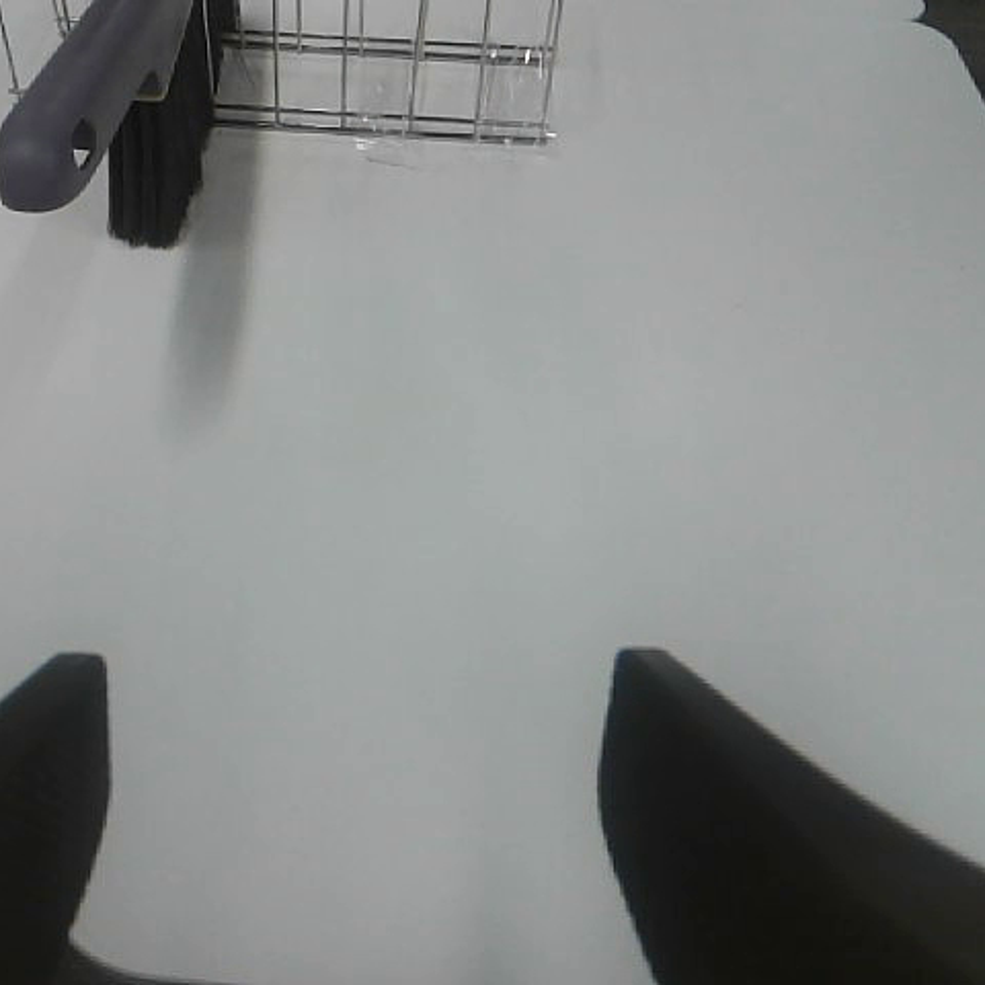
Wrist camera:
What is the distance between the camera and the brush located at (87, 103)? about 13.9 in
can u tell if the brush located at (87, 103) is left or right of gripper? left
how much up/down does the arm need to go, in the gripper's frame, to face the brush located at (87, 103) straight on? up: 2.3 in
